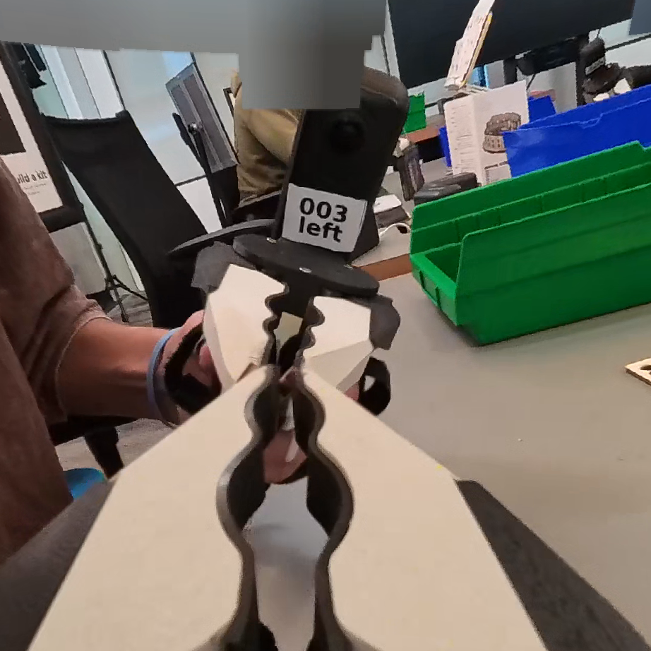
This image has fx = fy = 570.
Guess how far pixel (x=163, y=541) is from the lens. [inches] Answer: Roughly 3.1 inches from the viewpoint.
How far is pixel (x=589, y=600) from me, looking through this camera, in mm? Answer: Depth: 71 millimeters.
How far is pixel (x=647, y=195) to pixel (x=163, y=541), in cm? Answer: It's about 50.4 centimeters.
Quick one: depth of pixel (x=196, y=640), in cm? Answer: 6.2 centimeters from the camera.
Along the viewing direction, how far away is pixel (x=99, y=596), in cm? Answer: Roughly 6.8 centimeters.
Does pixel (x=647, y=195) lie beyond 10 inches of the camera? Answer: yes
